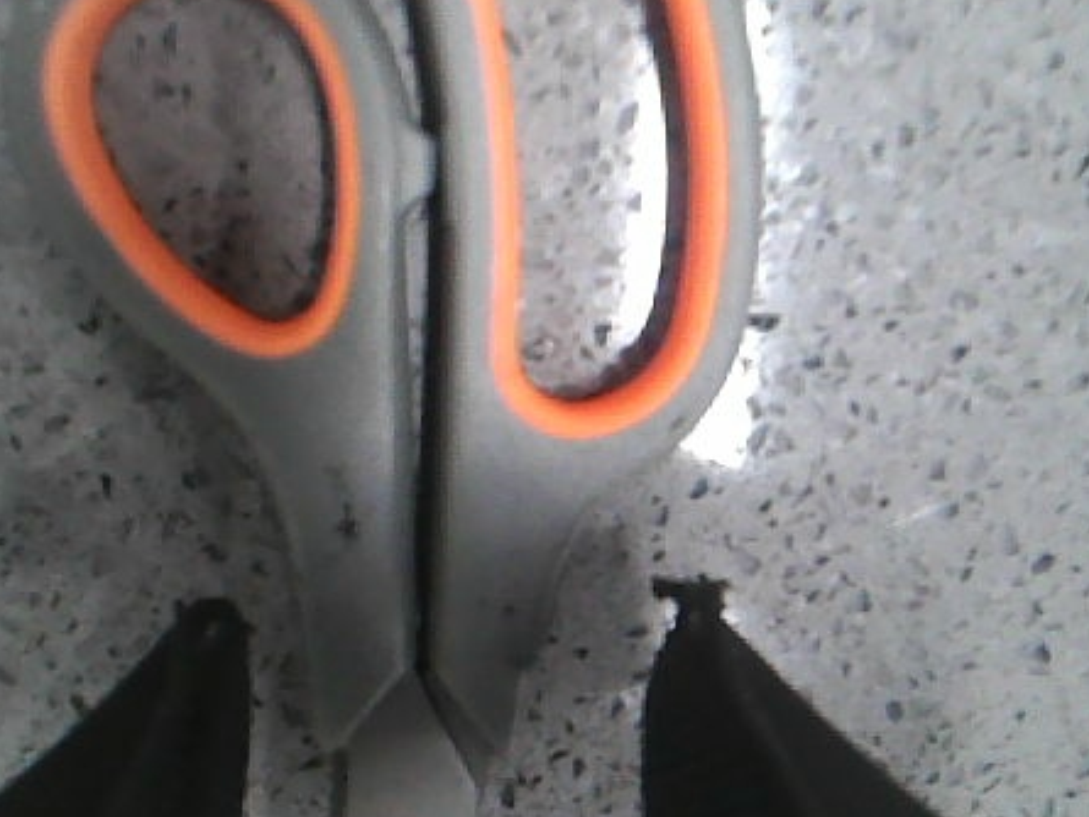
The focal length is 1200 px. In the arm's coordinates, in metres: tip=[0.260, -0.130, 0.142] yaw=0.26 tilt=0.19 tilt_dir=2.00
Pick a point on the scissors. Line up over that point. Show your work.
Scissors: at (353, 434)
Spot straight below the gripper: (454, 626)
Offset right in the image ≈ -0.011 m
Offset up in the image ≈ 0.021 m
Image right, in the arm's axes = (cos(yaw), sin(yaw)) = (cos(0.26), sin(0.26)) = (0.966, 0.257)
Image up, in the arm's axes = (-sin(yaw), cos(yaw)) = (-0.257, 0.966)
Move = offset right × image right + offset up × image up = -0.011 × (0.966, 0.257) + 0.021 × (-0.257, 0.966) = (-0.016, 0.017) m
Goal = tip + move = (0.260, -0.130) + (-0.016, 0.017) = (0.244, -0.113) m
Length of the move = √((-0.016)² + 0.017²) = 0.023 m
Lined up before moving (within 0.02 m)? 0.023 ≥ 0.02, so no
